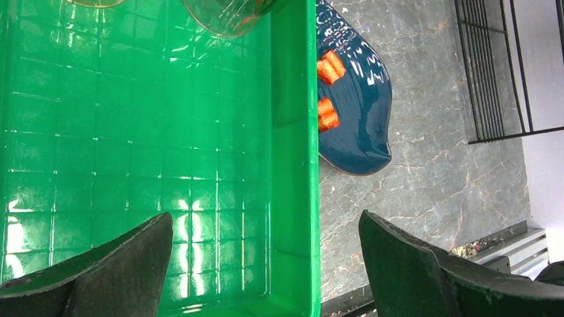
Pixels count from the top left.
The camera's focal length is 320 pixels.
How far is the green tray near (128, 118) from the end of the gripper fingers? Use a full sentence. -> The green tray is located 0.174 meters from the end effector's fingertips.
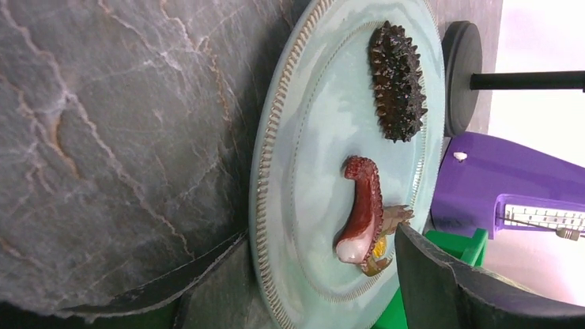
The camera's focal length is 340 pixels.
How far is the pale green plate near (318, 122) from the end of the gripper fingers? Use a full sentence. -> The pale green plate is located 0.055 meters from the end effector's fingertips.
